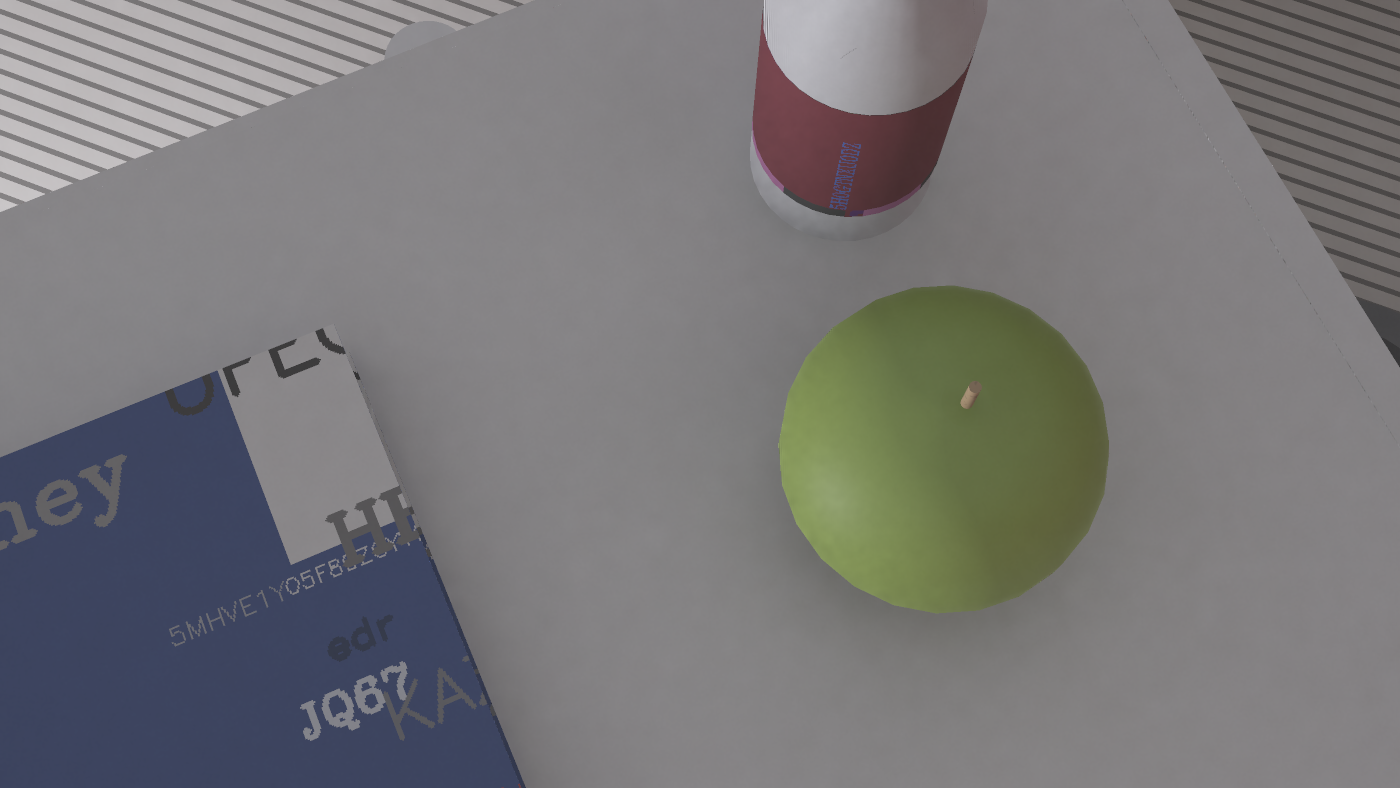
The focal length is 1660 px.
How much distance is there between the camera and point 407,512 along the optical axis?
0.372 metres

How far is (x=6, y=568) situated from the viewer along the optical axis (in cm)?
36.7

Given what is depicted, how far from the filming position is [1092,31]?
43.5cm

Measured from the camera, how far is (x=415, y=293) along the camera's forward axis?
41.0 cm

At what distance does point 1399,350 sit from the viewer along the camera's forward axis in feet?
2.776

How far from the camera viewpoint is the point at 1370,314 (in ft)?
2.790

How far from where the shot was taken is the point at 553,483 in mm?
395

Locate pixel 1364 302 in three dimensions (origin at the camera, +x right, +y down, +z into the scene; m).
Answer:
(0.342, -0.047, 0.852)

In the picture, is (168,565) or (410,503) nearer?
(168,565)

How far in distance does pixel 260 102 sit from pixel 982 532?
2.294ft

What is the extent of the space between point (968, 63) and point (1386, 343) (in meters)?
0.576

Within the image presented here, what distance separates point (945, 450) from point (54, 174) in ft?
2.381

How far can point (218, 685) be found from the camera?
0.360 metres

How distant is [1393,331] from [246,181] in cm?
63.6

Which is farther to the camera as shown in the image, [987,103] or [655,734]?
[987,103]

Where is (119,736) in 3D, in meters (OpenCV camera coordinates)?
(-0.125, 0.074, 0.356)

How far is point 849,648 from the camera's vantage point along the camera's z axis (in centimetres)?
38.4

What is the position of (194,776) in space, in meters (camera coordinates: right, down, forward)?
(-0.108, 0.082, 0.353)

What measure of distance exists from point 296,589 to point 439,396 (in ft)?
0.200

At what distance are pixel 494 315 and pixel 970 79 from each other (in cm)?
13.8

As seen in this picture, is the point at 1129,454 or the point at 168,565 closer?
the point at 168,565

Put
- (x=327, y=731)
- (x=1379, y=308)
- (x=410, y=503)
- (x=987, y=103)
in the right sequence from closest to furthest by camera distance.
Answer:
(x=327, y=731) → (x=410, y=503) → (x=987, y=103) → (x=1379, y=308)

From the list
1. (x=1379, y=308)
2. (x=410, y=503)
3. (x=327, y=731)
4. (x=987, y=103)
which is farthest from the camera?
(x=1379, y=308)
